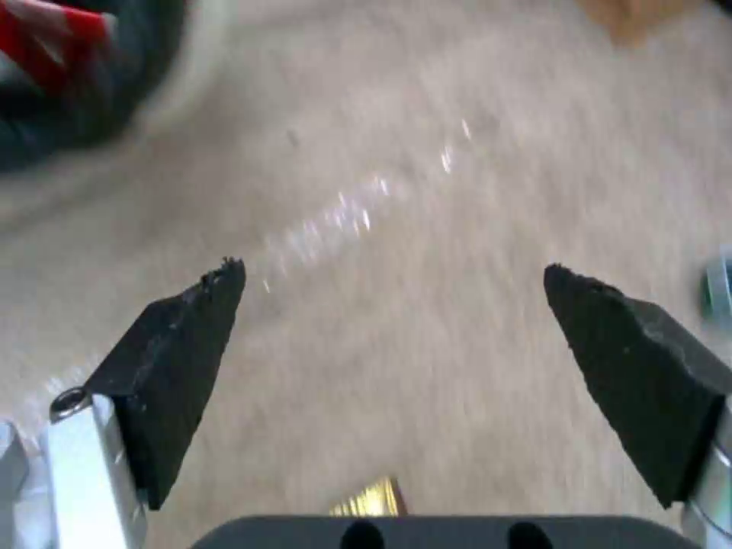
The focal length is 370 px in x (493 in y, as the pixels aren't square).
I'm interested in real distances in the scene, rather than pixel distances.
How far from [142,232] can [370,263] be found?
10.53 inches

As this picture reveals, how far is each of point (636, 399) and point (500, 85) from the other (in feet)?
2.073

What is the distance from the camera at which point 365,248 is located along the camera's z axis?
46.7 centimetres

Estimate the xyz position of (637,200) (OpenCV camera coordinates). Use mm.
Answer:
(423, -90, 578)

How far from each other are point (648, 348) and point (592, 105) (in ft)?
2.306

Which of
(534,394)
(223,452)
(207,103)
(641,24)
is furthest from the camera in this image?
(641,24)

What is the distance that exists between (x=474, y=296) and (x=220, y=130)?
1.232 ft

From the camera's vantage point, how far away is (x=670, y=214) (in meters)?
0.577

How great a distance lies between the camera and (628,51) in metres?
0.735

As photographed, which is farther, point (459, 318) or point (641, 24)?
point (641, 24)

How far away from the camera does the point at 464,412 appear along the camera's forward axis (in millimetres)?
407

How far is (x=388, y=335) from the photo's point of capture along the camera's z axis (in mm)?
429

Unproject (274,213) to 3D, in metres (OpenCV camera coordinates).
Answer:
(-0.116, -0.059, 0.466)

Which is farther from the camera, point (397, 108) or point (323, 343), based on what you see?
point (397, 108)

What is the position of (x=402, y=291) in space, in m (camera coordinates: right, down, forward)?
(0.043, 0.014, 0.453)

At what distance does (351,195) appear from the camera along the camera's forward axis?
1.627 feet

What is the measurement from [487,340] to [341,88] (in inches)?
13.91

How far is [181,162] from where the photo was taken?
1.556 feet

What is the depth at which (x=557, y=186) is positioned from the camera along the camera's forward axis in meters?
0.563

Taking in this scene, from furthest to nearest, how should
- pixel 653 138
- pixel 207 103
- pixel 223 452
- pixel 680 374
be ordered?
pixel 653 138 > pixel 207 103 > pixel 223 452 > pixel 680 374

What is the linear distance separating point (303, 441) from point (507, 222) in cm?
35.1

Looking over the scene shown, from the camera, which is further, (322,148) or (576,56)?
(576,56)

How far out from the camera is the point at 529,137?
595 millimetres
